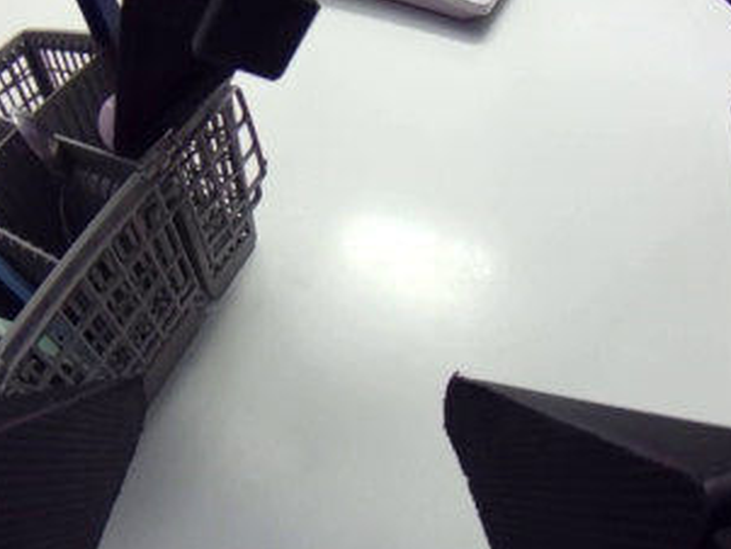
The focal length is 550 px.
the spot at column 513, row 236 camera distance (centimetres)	32
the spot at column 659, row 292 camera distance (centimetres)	30
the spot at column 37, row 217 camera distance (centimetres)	22
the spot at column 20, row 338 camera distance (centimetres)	14
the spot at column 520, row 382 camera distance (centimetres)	27
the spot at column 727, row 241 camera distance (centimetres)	33
